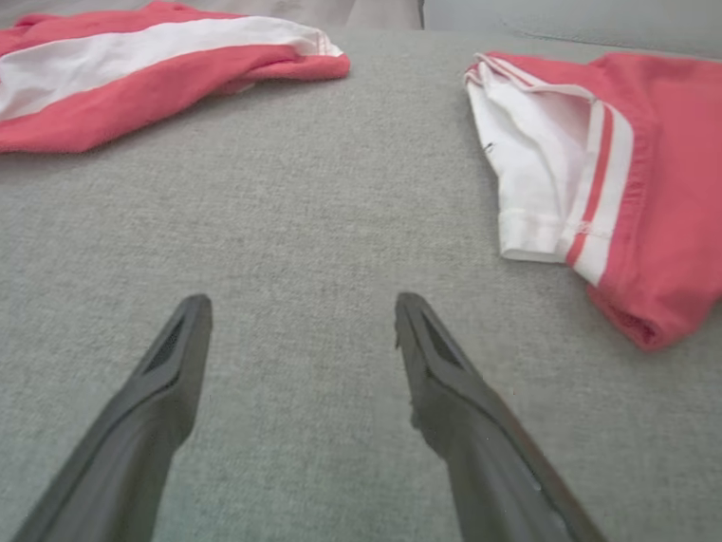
### distance camera the spot at (x=214, y=236)
Report lengths in cm. Use a full sentence.
The range from the camera to the spot at (x=214, y=236) is 18.0 cm.

### distance camera the spot at (x=523, y=98)
Report lengths in cm. Use a full sentence.
The range from the camera to the spot at (x=523, y=98) is 22.6 cm.

### distance camera the spot at (x=420, y=162)
Report lengths in cm. Use a full sentence.
The range from the camera to the spot at (x=420, y=162) is 22.4 cm.

### distance camera the spot at (x=696, y=108)
Report lengths in cm. Use a full sentence.
The range from the camera to the spot at (x=696, y=108) is 21.7 cm.

